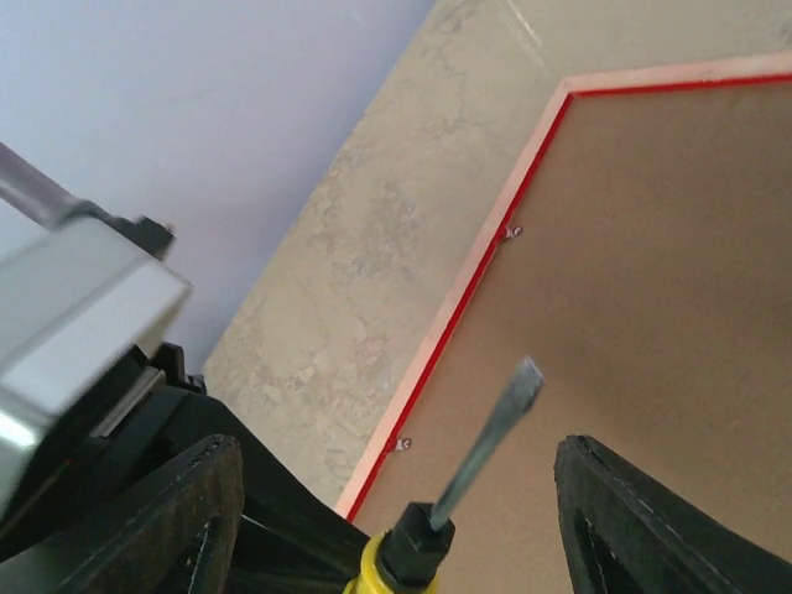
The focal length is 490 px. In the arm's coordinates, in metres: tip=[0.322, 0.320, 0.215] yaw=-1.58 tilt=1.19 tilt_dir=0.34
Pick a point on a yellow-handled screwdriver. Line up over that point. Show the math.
Yellow-handled screwdriver: pixel (400, 559)
Going straight down, the gripper lands at: (680, 553)
Error right in the picture ≈ -0.017 m
Error up in the picture ≈ -0.015 m
Picture right, in the arm's axes = (cos(yaw), sin(yaw)) = (cos(-1.58), sin(-1.58)) = (-0.009, -1.000)
Picture up, in the arm's axes = (-sin(yaw), cos(yaw)) = (1.000, -0.009)
Move = error right * picture right + error up * picture up = -0.017 * (-0.009, -1.000) + (-0.015) * (1.000, -0.009) = (-0.015, 0.017) m
Target = tip + move = (0.322, 0.320) + (-0.015, 0.017) = (0.307, 0.337) m
Distance to move = sqrt((-0.015)^2 + 0.017^2) = 0.023 m
Lined up to begin with (within 0.02 m)? 0.023 >= 0.02, so no
